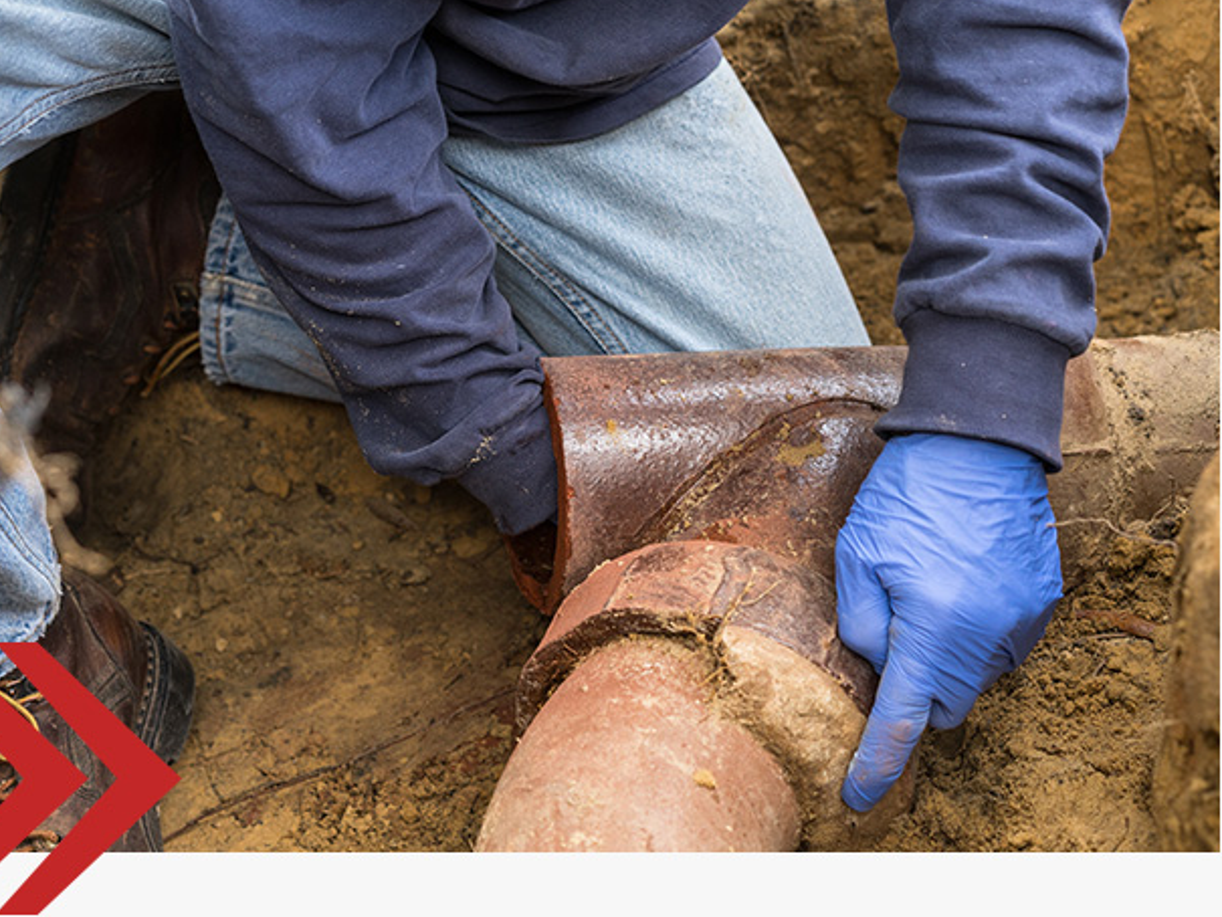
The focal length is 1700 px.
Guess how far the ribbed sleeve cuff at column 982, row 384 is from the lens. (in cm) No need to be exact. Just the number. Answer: 82
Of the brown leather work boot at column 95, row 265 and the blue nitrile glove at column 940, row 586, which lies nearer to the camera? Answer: blue nitrile glove
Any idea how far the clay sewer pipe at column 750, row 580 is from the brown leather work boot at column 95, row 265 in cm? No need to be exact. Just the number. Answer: 52
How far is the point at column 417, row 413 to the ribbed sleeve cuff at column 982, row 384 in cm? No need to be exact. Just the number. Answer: 30
